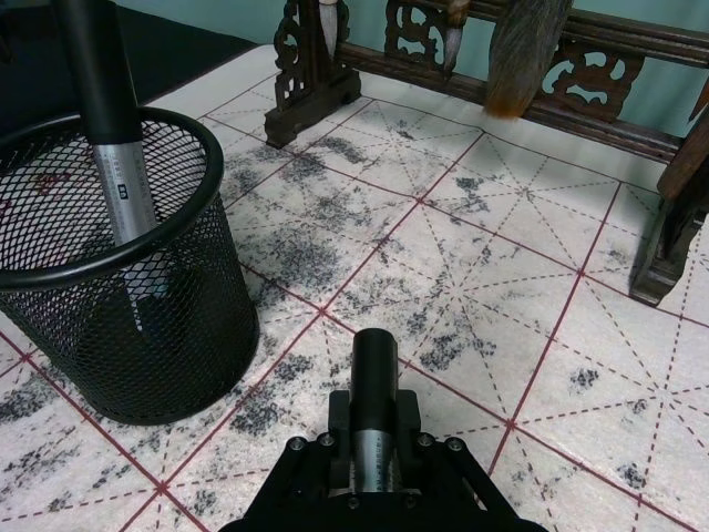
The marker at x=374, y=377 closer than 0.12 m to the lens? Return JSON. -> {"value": false}
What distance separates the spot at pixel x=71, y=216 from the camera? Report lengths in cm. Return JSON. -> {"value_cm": 19.3}
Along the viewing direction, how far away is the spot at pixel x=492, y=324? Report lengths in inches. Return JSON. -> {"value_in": 8.4}
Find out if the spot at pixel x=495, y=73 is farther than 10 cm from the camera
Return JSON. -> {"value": true}
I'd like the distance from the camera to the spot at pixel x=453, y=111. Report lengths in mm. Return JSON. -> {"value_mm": 351}
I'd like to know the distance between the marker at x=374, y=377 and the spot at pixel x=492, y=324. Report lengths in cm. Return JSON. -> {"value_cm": 8.7}
